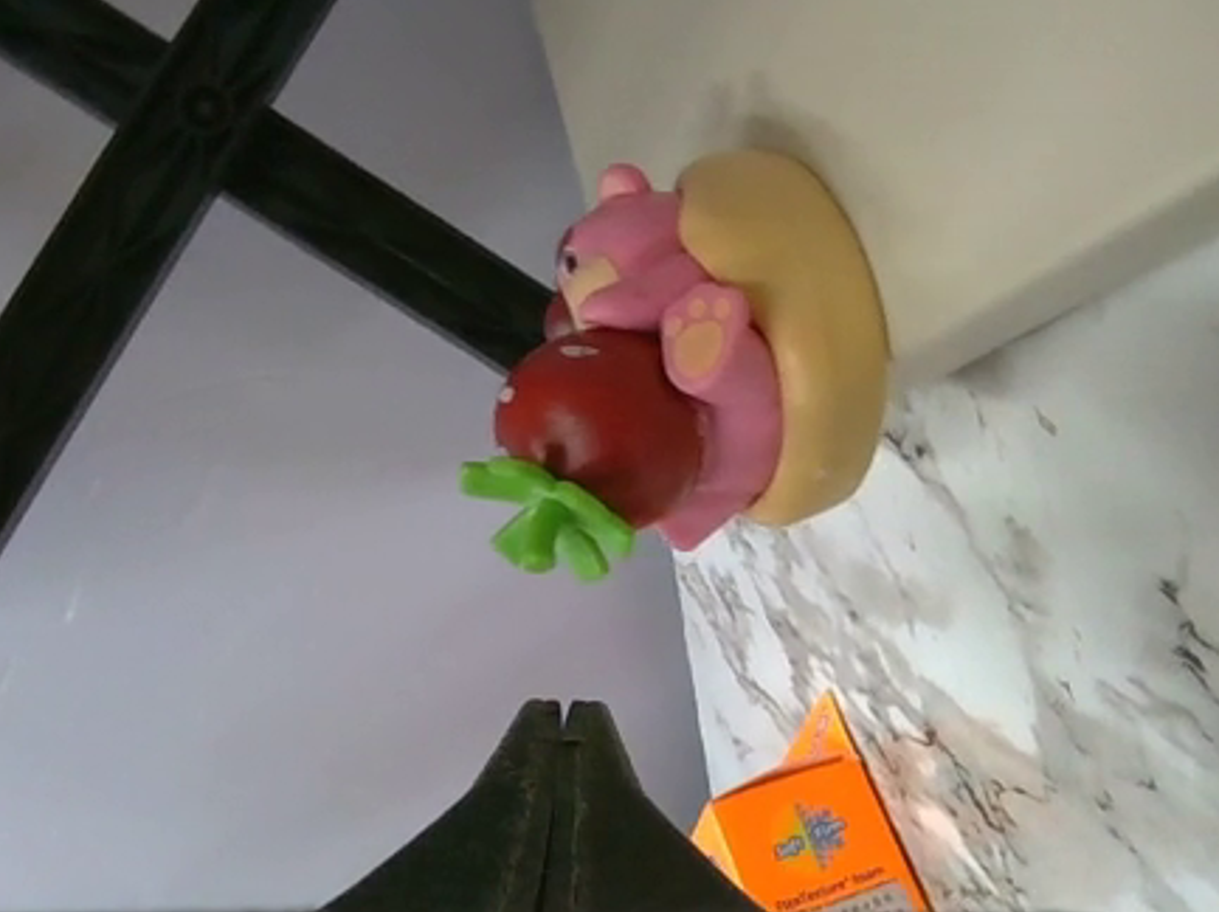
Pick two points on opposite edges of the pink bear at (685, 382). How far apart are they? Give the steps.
Actual span: about 5.3 cm
Opposite edges: (588, 211), (752, 500)
Apparent span = sqrt((752 - 588)^2 + (500 - 211)^2) = 332 px
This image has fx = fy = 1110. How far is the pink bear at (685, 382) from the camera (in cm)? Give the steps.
Distance from the camera = focal length * actual span / apparent span = 1110 * 5.3 / 332 = 17.7 cm
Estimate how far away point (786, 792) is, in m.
0.28
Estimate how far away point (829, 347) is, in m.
0.15
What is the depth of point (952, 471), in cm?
20.4
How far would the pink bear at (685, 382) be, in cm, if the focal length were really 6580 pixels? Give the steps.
Distance from the camera = focal length * actual span / apparent span = 6580 * 5.3 / 332 = 105.0 cm
